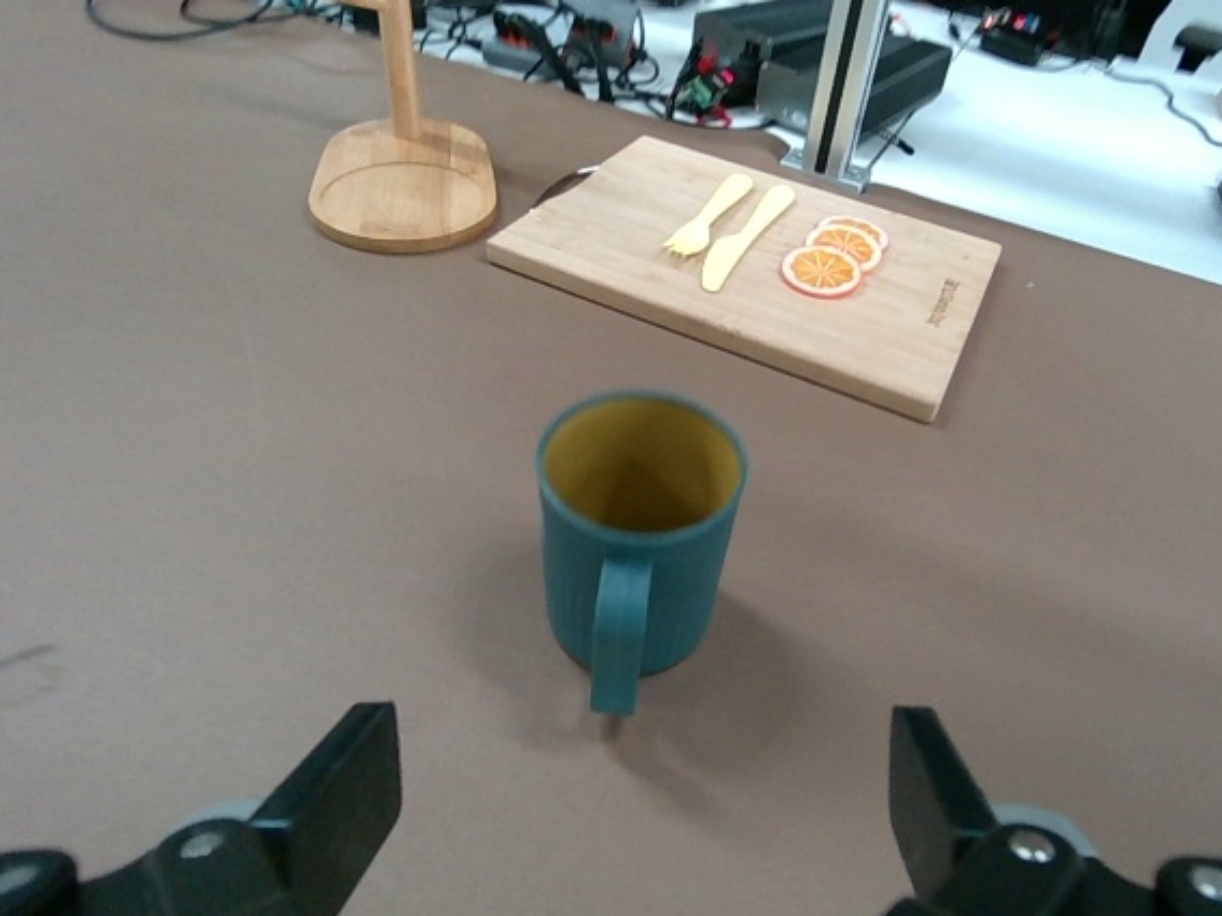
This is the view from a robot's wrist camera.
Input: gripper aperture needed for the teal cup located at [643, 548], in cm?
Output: approximately 7.4 cm
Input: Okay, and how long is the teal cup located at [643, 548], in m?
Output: approximately 0.120 m
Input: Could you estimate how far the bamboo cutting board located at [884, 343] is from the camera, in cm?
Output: approximately 54.6 cm
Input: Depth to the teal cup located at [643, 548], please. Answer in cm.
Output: approximately 29.8 cm
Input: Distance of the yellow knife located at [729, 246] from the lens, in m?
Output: approximately 0.609 m
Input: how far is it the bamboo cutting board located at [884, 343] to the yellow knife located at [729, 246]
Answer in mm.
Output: approximately 141 mm
